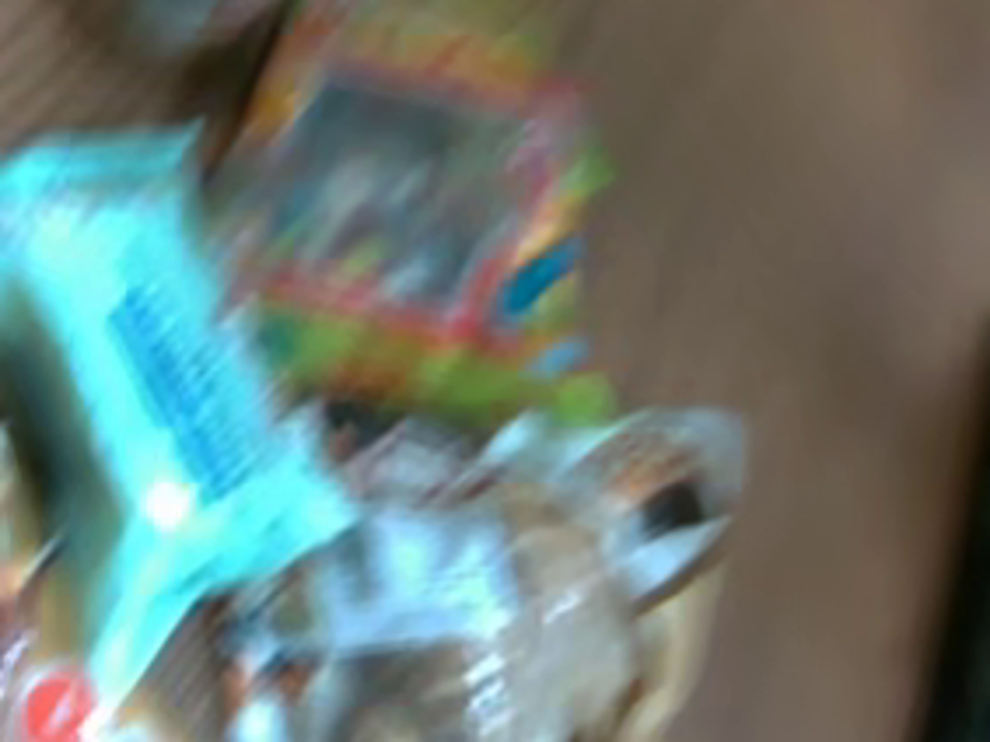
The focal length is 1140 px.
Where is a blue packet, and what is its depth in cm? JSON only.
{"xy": [43, 239], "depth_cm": 25.5}
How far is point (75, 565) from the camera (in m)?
0.242
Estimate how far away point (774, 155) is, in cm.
53.3
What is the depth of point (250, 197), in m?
0.311
